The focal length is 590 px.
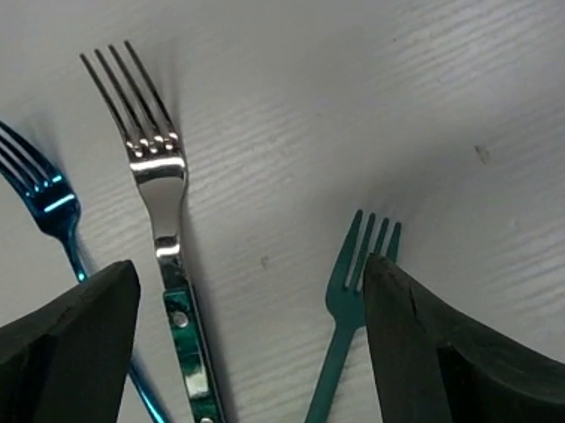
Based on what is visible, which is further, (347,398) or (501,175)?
(347,398)

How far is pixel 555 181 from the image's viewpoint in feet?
0.68

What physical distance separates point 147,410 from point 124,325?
0.469 feet

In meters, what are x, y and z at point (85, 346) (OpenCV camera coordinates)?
(-0.036, 0.024, 0.107)

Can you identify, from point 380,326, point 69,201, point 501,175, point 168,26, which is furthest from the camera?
point 69,201

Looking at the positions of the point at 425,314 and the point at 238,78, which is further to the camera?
the point at 238,78

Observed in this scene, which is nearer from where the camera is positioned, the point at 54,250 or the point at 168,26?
the point at 168,26

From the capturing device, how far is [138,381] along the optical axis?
25.9 centimetres

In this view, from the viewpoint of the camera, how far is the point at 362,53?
217mm

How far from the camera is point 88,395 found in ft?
0.35

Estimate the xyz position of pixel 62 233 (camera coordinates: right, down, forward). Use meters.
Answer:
(-0.096, 0.010, 0.256)

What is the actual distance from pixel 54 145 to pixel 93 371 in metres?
0.17

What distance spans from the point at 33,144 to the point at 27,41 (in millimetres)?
44

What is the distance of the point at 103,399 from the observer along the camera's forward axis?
118 millimetres

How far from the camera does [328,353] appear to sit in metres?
0.24

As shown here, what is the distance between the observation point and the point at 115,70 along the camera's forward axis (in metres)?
0.24

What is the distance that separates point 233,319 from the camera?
0.806ft

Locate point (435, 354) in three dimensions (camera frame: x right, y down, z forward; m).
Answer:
(0.022, 0.021, 0.086)

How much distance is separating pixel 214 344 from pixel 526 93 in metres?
0.16

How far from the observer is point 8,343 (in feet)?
0.30

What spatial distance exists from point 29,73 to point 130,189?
6.8cm

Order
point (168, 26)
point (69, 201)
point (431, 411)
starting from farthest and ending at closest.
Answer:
point (69, 201)
point (168, 26)
point (431, 411)

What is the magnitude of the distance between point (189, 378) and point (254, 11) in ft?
0.49
